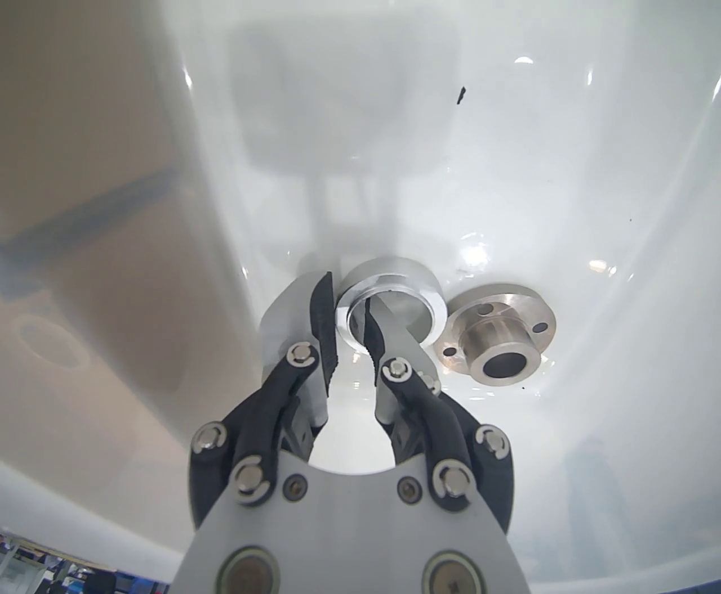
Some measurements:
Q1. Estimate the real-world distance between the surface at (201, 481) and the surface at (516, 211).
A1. approx. 129mm

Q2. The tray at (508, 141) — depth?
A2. approx. 84mm

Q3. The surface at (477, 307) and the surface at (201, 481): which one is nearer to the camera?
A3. the surface at (201, 481)

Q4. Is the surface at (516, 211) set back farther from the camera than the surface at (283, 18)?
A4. yes

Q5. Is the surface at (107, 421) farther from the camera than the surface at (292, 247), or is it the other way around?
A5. the surface at (292, 247)

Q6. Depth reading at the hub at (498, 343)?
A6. approx. 110mm

